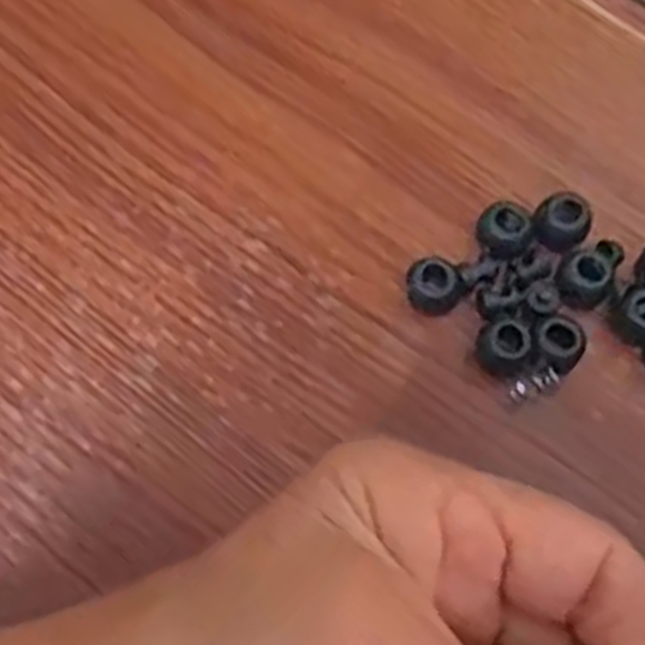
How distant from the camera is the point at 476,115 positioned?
31.9 cm

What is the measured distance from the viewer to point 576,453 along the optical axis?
0.912 feet

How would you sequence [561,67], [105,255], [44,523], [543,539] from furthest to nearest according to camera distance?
[561,67] → [105,255] → [44,523] → [543,539]

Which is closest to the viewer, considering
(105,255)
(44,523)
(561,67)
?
(44,523)

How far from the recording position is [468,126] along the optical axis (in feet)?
1.044

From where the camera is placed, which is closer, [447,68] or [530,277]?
[530,277]

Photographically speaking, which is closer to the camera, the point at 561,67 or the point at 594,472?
the point at 594,472

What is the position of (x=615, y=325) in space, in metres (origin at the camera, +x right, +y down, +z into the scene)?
(0.083, 0.001, 0.288)

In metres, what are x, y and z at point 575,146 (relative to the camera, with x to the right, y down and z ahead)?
(0.077, -0.054, 0.314)

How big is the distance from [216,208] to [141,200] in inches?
0.87

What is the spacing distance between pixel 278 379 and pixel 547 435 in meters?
0.075

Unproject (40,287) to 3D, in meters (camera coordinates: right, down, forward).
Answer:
(-0.081, -0.010, 0.289)

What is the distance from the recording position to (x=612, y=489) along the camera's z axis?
27.9cm

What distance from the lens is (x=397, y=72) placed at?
325 mm

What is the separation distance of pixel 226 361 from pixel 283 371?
0.053ft

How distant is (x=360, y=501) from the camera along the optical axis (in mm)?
179

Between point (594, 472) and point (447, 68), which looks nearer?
point (594, 472)

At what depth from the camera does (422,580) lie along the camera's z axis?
6.92 inches

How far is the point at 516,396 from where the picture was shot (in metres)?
0.277

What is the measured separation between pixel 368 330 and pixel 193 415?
0.056 meters

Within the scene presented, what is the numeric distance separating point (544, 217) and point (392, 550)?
0.466 ft

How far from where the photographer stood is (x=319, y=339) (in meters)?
0.287
